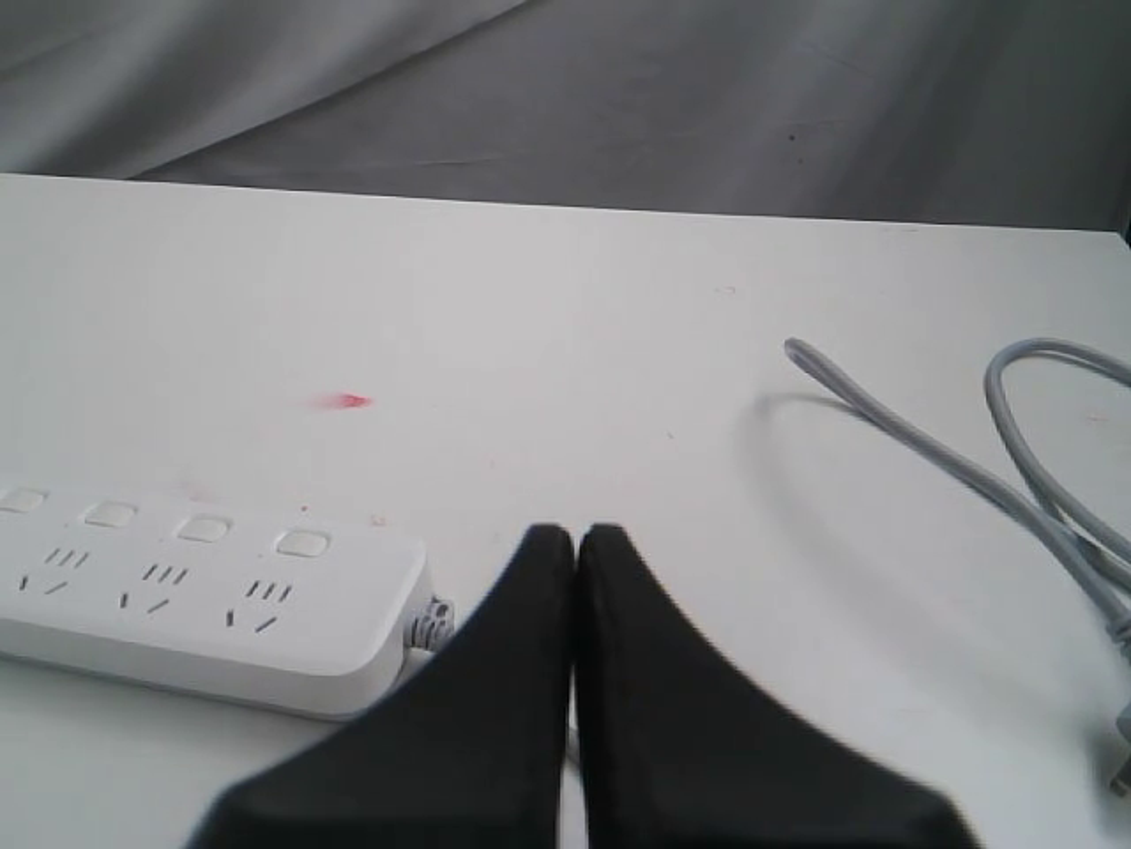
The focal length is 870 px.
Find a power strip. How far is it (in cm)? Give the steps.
Position in the image: (189, 596)
Endpoints: (195, 692), (220, 510)
Apparent span = √((220 - 195)² + (692 - 510)²) = 184 px
Actual span ≈ 7.0 cm
Depth = focal length · actual span / apparent span = 870 · 7.0 / 184 = 33.1 cm
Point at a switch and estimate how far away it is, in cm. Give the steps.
Position in the image: (301, 543)
Endpoints: (278, 543), (327, 543)
Apparent span = 327 - 278 = 49 px
Actual span ≈ 1.9 cm
Depth = focal length · actual span / apparent span = 870 · 1.9 / 49 = 33.7 cm
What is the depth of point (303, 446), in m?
0.440
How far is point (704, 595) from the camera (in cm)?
35.5
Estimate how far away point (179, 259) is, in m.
0.626
